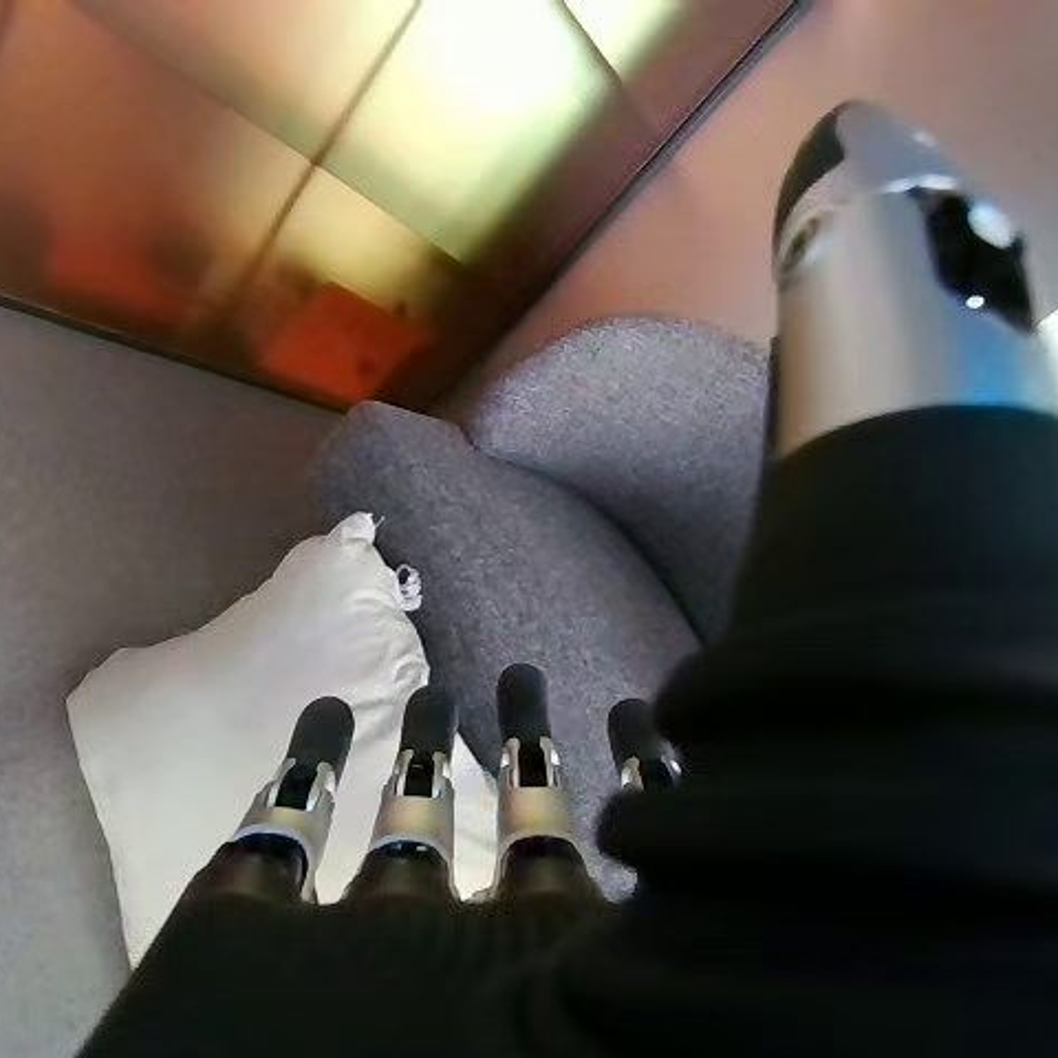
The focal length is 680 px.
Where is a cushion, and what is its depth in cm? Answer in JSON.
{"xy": [184, 721], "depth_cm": 66.6}
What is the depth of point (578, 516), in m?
1.086
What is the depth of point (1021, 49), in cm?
107.1
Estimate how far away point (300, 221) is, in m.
1.229
